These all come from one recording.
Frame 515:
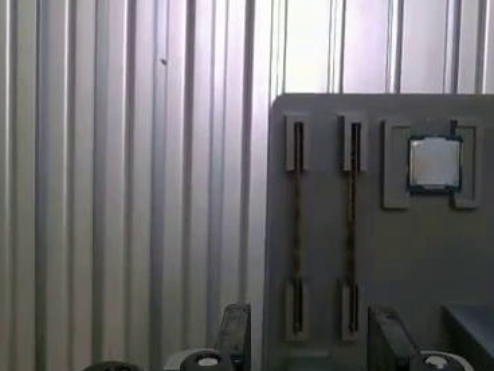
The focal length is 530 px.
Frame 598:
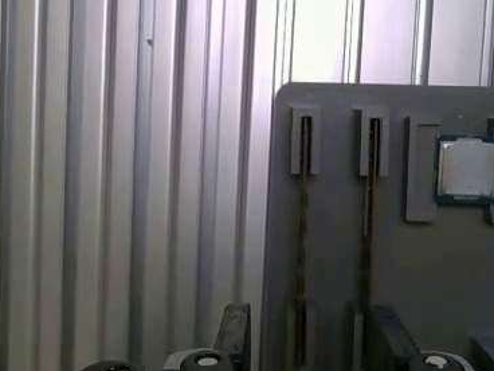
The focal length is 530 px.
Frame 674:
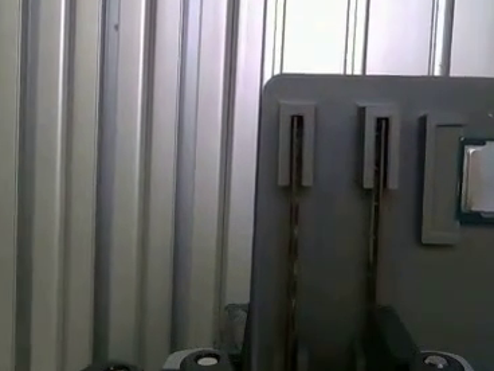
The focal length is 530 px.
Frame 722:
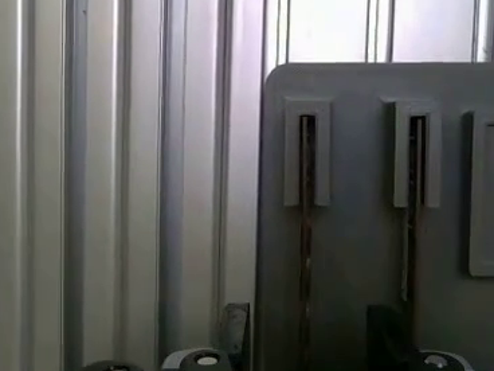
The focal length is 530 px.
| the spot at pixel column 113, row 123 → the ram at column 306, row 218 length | 8.4 cm |
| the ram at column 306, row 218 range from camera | 19.4 cm |
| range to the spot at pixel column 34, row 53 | 21.1 cm |
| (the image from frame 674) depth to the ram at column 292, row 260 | 24.9 cm |
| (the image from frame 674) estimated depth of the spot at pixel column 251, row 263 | 25.7 cm |
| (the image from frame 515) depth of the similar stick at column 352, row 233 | 35.2 cm |
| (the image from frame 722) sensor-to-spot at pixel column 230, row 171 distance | 20.6 cm |
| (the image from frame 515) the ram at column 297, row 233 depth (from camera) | 35.6 cm |
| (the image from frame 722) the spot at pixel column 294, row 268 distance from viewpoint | 20.2 cm |
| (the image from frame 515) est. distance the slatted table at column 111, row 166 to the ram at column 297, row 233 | 13.3 cm |
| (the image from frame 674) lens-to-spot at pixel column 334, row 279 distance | 24.9 cm |
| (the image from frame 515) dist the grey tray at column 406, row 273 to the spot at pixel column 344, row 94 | 12.7 cm |
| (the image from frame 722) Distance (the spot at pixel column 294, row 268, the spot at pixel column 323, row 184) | 3.9 cm |
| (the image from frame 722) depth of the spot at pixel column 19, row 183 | 21.8 cm |
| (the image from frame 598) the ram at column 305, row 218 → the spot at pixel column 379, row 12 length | 12.3 cm |
